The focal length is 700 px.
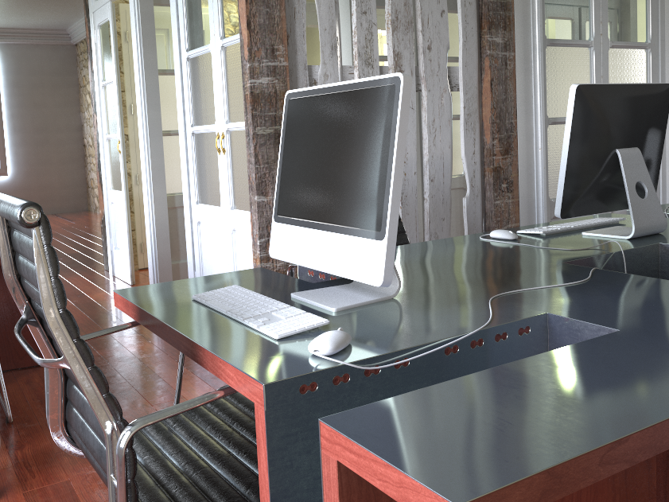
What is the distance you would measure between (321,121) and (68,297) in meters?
4.17

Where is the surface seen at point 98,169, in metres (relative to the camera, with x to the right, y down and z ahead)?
(-2.06, -0.71, 6.07)

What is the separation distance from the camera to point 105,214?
19.4 ft

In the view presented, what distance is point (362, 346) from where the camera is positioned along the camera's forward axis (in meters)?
1.25

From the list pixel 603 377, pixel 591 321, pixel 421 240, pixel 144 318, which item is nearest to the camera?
pixel 603 377

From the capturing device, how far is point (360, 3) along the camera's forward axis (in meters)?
2.98

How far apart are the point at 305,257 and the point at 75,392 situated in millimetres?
567

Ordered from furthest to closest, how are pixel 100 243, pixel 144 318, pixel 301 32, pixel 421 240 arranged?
pixel 100 243, pixel 421 240, pixel 301 32, pixel 144 318

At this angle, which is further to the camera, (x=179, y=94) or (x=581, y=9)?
(x=179, y=94)

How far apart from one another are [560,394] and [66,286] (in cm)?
521

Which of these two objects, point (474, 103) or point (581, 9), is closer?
point (474, 103)

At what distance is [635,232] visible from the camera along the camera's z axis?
85.6 inches

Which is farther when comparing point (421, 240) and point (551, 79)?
point (421, 240)

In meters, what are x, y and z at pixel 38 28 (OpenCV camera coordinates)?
(-4.71, -3.54, 10.91)

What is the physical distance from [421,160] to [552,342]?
12.8 ft

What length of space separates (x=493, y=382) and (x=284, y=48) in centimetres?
203

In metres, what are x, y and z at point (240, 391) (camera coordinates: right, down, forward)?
(-0.15, 0.23, 1.17)

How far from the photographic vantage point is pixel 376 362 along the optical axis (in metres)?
1.20

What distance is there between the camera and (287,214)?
66.7 inches

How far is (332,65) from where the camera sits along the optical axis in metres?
2.94

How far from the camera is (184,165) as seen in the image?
13.7 ft

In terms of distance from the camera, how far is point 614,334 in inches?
49.2

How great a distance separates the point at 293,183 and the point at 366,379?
63 centimetres
